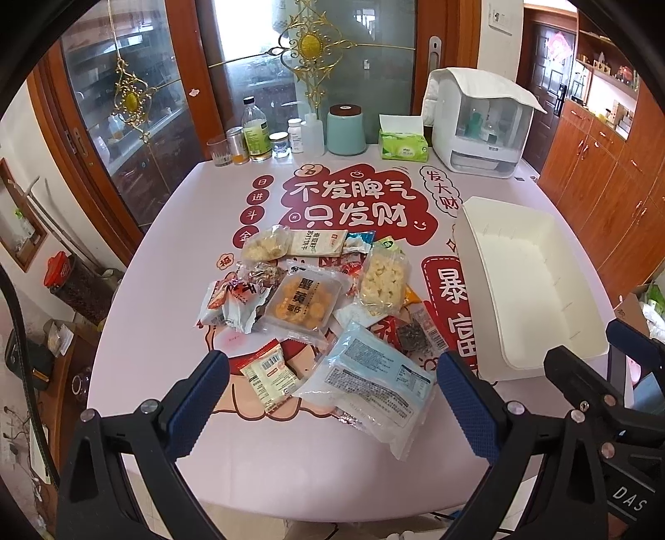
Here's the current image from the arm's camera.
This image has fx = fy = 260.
Range to the empty white bin at (528, 269)?
Depth: 0.405 meters.
What depth does the camera see the small red-and-white packet at (270, 374) at?
The camera is 0.320 meters from the small red-and-white packet at (270, 374).
Work out how far the teal canister at (346, 128) is from the small red-and-white packet at (270, 374).
Looks like 0.615 meters.
